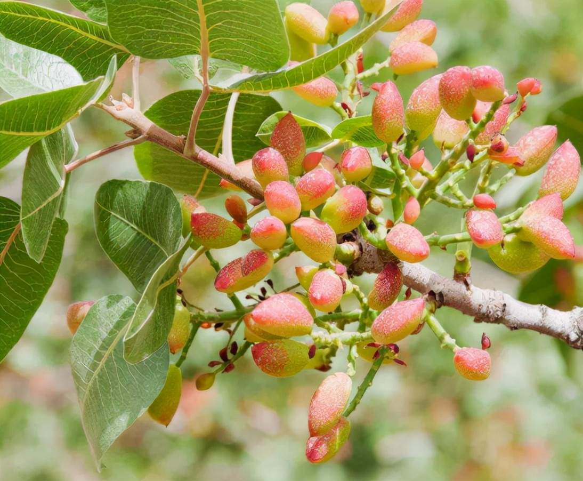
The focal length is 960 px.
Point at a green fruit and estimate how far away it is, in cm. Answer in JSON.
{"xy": [517, 255], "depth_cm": 30.4}
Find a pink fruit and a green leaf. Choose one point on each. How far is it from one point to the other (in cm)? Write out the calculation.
Pink fruit: at (329, 403), depth ≈ 29.6 cm
Green leaf: at (309, 65), depth ≈ 28.1 cm
Difference across the image ≈ 10.2 cm
Depth difference = 29.6 − 28.1 = 1.5 cm
Total distance = √(difference across the image² + depth difference²) = √(10.2² + 1.5²) = 10.3 cm
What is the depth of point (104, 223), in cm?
33.1
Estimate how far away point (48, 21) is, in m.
0.302
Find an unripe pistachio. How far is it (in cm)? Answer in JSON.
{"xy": [423, 107], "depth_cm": 30.4}
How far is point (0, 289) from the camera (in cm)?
33.4
